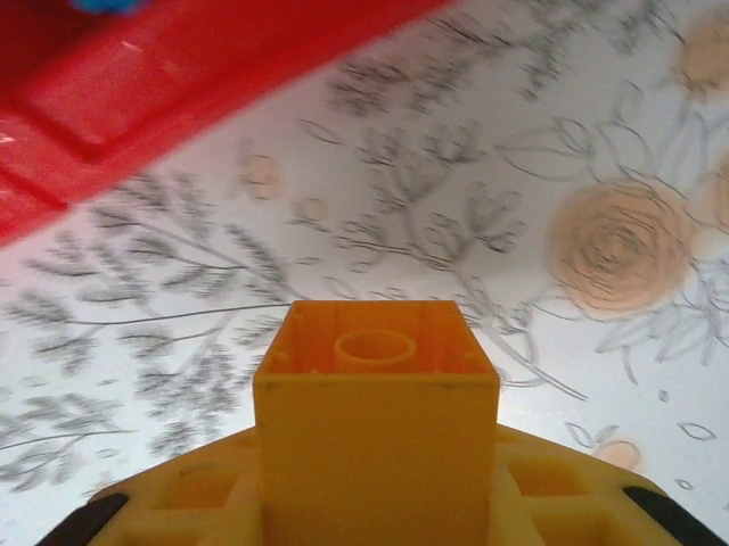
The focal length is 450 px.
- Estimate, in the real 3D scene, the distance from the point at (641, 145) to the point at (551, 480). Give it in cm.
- 9.9 cm
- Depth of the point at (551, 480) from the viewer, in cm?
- 6.6 cm
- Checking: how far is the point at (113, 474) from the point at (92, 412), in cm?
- 2.5 cm
